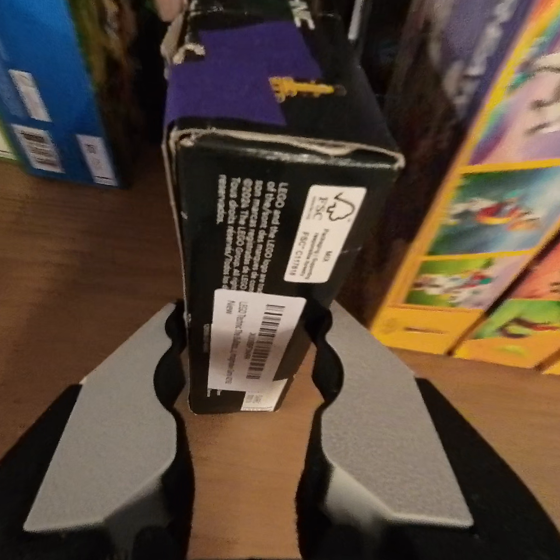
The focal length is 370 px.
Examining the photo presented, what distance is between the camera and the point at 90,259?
235 millimetres

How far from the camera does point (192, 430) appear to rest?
0.171 meters

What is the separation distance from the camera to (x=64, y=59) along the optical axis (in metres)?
0.214

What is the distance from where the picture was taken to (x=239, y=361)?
12.8cm

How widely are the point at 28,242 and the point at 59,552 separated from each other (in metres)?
0.240

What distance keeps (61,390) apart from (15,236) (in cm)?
12.4

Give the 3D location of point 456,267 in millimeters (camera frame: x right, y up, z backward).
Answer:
(71, 2, -160)

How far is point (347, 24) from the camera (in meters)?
0.241

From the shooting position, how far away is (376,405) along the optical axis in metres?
0.083

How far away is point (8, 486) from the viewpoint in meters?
0.059

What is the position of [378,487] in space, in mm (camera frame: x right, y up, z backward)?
(18, -38, -64)

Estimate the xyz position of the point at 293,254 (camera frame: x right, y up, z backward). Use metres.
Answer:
(0.003, 0.005, -0.090)

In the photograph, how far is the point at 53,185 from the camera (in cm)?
27.6

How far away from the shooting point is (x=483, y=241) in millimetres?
148
